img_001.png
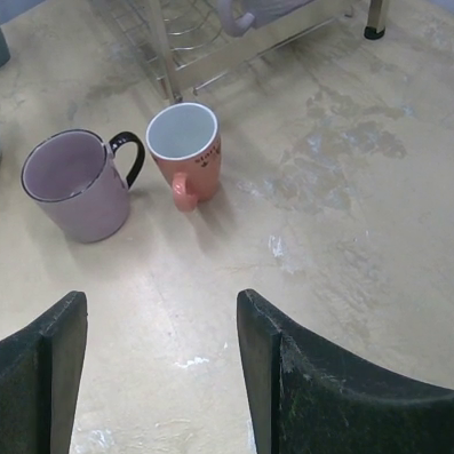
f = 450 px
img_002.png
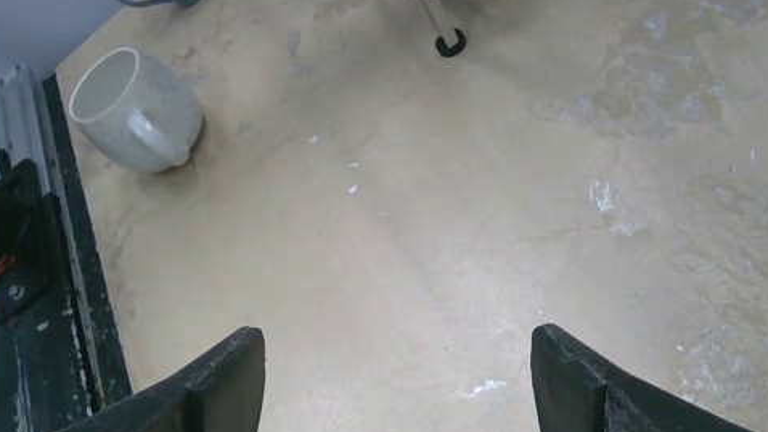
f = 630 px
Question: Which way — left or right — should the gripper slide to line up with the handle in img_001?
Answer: left

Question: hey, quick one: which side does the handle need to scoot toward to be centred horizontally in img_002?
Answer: right

